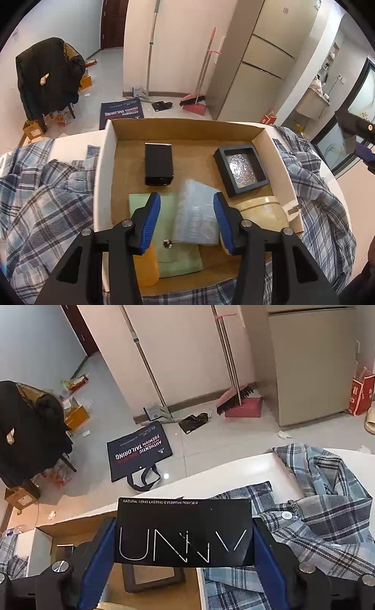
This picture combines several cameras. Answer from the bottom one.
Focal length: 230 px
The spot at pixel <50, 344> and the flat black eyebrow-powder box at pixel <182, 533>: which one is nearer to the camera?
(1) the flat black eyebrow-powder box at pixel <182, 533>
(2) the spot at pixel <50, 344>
1
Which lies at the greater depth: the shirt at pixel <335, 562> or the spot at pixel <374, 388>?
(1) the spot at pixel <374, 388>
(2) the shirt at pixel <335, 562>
1
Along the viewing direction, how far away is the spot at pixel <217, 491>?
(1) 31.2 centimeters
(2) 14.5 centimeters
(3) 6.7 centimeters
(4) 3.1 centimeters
1
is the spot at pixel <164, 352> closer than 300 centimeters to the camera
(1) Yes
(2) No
1
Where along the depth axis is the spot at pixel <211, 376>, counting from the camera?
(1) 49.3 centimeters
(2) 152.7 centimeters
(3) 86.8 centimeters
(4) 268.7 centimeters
2
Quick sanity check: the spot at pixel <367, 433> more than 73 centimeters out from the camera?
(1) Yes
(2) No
1
